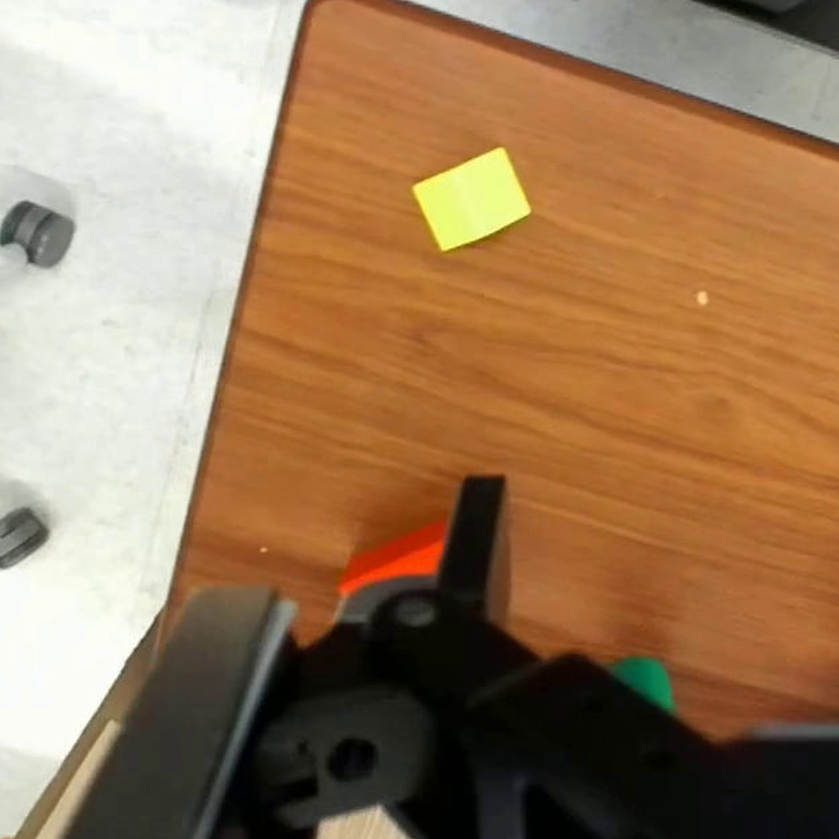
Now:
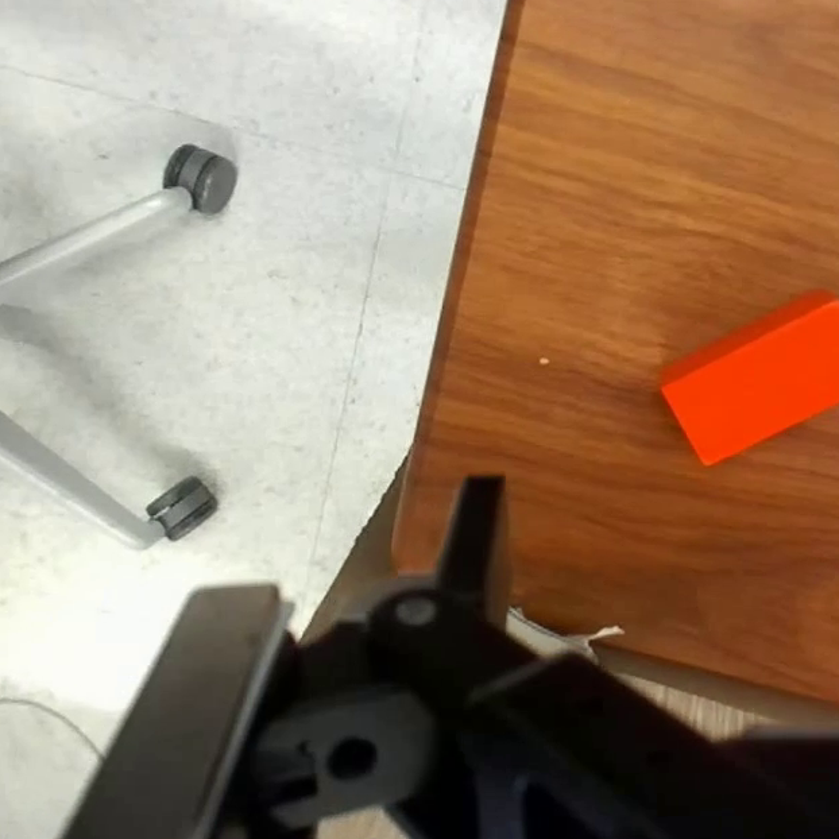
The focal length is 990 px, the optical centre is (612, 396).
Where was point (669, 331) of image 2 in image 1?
[356, 532]
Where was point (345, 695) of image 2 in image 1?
on the gripper
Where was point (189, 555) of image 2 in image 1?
[20, 581]
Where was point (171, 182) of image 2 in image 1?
[7, 238]
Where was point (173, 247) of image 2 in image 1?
[9, 293]
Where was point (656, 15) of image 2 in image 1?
[343, 319]
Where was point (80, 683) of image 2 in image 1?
out of view
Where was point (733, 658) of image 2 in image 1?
hidden
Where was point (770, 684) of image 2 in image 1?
hidden
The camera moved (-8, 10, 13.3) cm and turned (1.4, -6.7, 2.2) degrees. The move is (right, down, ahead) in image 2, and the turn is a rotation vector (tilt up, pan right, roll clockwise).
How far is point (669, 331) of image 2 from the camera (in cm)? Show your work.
Match in image 1: (356, 532)
Lens distortion: small
Corrected for the turn = (356, 532) rotated by (-1.4, 6.7, -2.2) degrees = (481, 561)
Parallax in y = 561 - 331 = 230 px
Pixels from centre = 561 - 396 = 165 px
Depth = (focal length * move down - pixels from centre * move ahead) / parallax = (990 * 10 - 165 * 13.3) / 230 = (9900 - 2194.5) / 230 = 7705.5 / 230 = 33.5 cm
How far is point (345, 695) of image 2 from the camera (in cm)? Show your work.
Match in image 1: it moves with the camera, so can't triangulate
Estimated depth: about 11.0 cm
